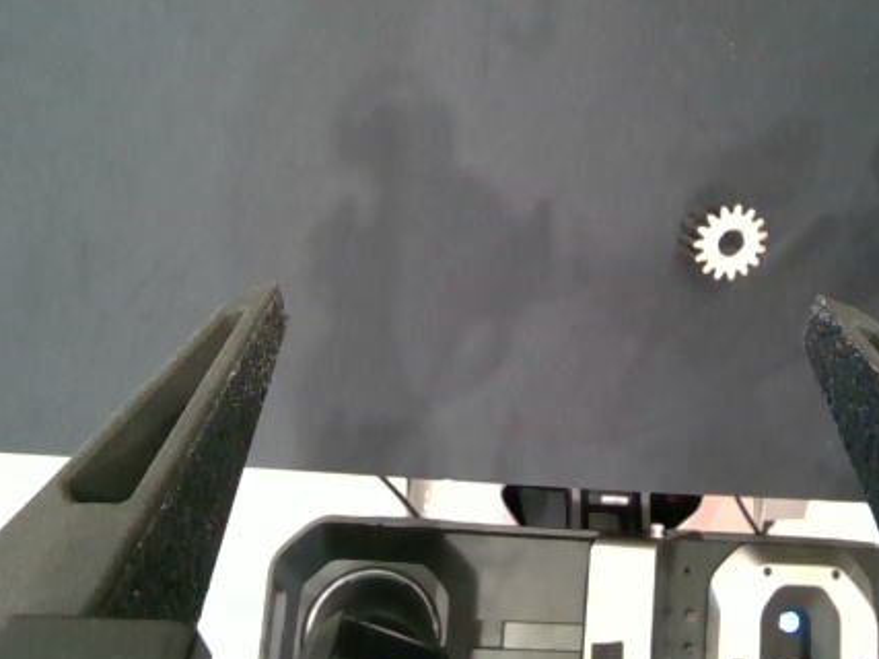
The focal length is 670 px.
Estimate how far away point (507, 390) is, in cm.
41.2
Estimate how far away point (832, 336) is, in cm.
11.4
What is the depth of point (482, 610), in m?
0.483
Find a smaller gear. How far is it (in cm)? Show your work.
Position in the image: (725, 233)
Edges: (684, 249), (766, 237)
Size in pixels = √((766 - 684)² + (249 - 237)²) = 83 px
Real size ≈ 4.5 cm
Depth = focal length · real size / size in pixels = 670 · 4.5 / 83 = 36.3 cm
